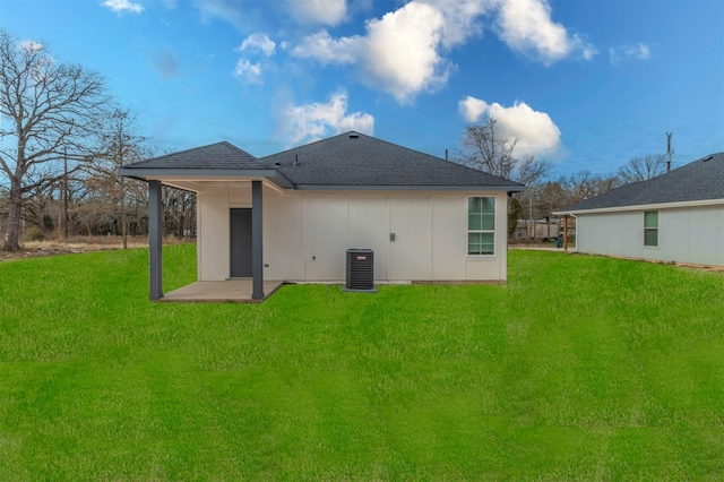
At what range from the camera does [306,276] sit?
9656 millimetres

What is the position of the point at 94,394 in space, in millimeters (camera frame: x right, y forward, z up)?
(-2692, 3967, -1542)

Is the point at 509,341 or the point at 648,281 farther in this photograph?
the point at 648,281

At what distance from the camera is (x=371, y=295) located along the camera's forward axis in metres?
8.33

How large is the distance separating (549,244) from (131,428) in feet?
92.8

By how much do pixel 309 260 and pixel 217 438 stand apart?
642cm

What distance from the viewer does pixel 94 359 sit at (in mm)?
4941

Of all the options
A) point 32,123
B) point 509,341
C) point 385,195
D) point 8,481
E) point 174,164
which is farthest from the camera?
point 32,123

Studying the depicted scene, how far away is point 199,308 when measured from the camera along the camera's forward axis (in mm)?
7160

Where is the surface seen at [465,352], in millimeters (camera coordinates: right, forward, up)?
(1335, 5086, -1438)

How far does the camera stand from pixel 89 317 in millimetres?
7164

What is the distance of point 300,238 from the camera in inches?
379

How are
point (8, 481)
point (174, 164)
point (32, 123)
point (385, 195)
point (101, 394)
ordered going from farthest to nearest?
1. point (32, 123)
2. point (385, 195)
3. point (174, 164)
4. point (101, 394)
5. point (8, 481)

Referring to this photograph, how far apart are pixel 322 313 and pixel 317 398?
283 cm

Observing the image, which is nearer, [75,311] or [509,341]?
[509,341]

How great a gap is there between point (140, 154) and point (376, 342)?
2069 cm

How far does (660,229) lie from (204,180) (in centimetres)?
1532

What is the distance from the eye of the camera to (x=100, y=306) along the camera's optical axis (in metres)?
8.10

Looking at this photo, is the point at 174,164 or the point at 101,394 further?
the point at 174,164

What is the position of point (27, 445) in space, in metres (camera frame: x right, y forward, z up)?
(-2.69, 3.18, -1.64)

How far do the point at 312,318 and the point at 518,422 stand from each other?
11.9 ft

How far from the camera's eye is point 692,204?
12.6 meters

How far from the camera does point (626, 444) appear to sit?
3316mm
